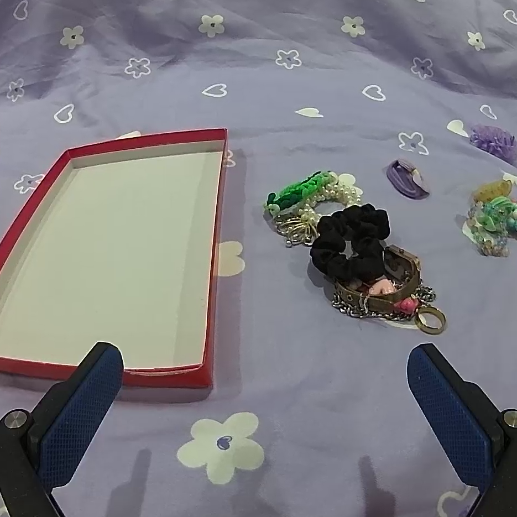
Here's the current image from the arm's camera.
estimated width of the black scrunchie at column 359, row 223: 2.0 inches
